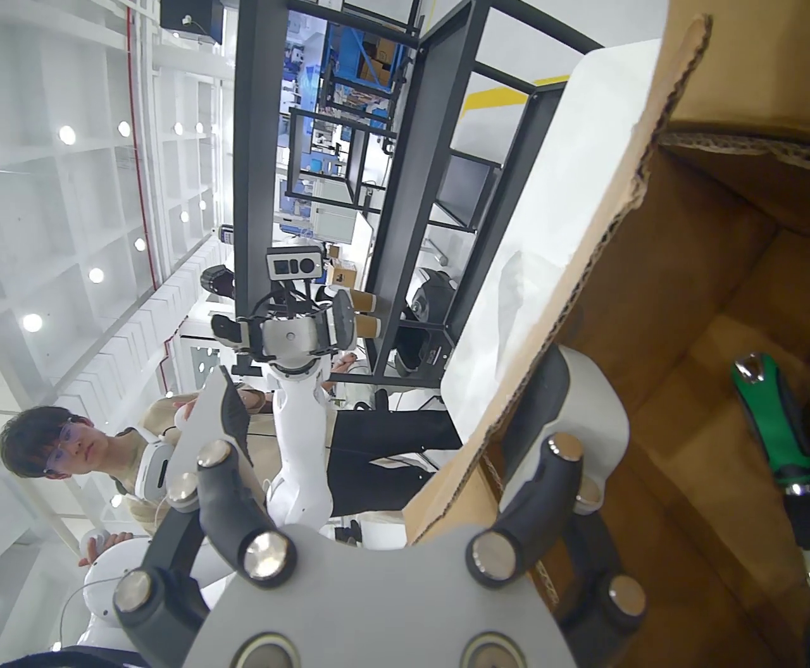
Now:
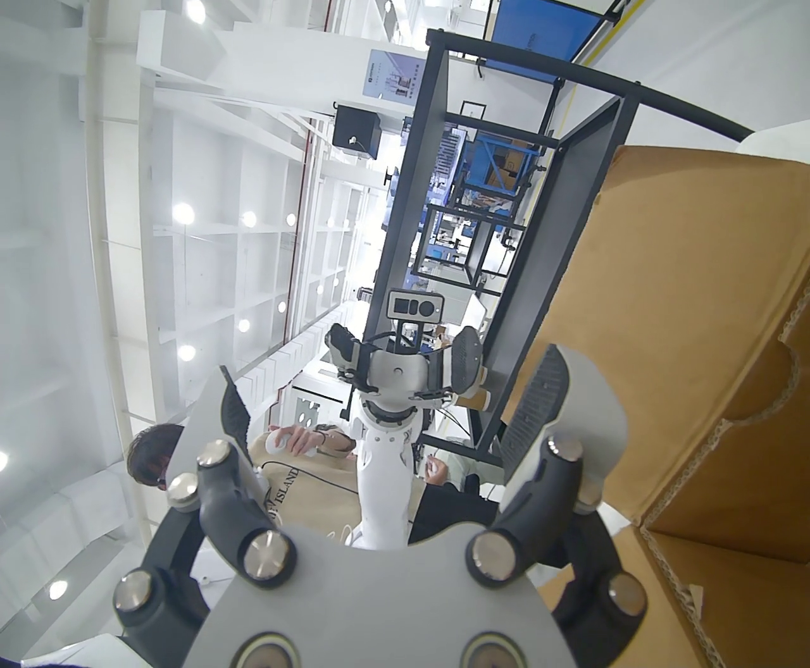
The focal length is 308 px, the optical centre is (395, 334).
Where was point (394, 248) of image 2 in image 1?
[246, 179]
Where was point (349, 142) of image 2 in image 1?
[183, 22]
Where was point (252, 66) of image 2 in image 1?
out of view
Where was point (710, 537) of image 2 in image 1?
hidden
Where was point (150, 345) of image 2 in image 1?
out of view
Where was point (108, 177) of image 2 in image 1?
out of view
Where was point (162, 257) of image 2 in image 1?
out of view
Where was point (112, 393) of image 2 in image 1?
out of view
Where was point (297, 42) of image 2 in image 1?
out of view
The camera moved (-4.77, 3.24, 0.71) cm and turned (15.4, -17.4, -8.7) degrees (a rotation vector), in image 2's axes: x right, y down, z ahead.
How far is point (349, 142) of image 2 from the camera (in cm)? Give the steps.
Same point in image 1: (183, 22)
Lens distortion: too large to triangulate
Depth by eye ~ 322.4 cm
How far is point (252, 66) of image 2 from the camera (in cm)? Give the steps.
Same point in image 1: out of view, so can't triangulate
Depth by eye ~ 302.6 cm
